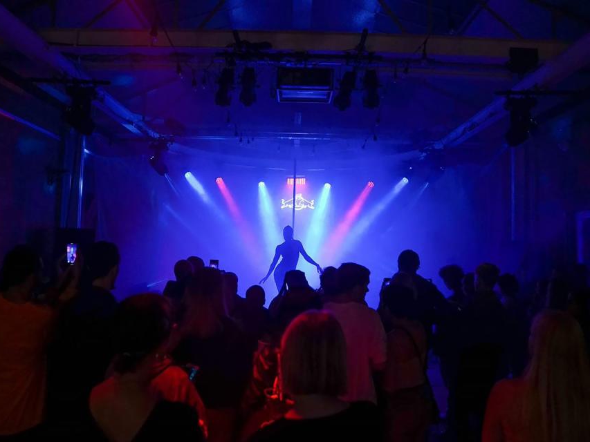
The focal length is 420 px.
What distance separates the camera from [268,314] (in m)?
3.08

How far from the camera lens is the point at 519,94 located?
5018 millimetres

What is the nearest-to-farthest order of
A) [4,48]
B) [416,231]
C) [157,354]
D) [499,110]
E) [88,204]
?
[157,354]
[4,48]
[499,110]
[88,204]
[416,231]

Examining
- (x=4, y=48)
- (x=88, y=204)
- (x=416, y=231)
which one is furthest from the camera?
(x=416, y=231)

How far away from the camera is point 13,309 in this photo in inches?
80.2

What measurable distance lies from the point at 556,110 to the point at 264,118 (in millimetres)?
5793

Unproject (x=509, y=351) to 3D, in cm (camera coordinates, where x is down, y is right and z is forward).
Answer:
(98, 160, 314)

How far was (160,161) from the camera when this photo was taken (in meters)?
8.84

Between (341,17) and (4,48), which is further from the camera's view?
(341,17)

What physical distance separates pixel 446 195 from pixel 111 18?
27.3 ft

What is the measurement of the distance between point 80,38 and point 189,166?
6773 millimetres

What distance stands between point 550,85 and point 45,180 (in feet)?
22.5

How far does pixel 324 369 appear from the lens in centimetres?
140

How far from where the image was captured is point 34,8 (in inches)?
191

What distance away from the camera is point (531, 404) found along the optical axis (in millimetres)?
1519

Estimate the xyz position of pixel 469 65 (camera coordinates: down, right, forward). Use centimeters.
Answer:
(-187, 210, 506)

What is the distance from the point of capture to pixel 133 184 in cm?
937

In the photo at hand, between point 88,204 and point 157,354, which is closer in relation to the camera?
point 157,354

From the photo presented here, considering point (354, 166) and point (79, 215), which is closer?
point (79, 215)

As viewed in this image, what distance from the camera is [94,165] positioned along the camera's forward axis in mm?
7879

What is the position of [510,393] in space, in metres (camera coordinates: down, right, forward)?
(0.65, 0.81, 1.58)

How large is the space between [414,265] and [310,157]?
9052 millimetres

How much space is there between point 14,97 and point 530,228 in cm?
799
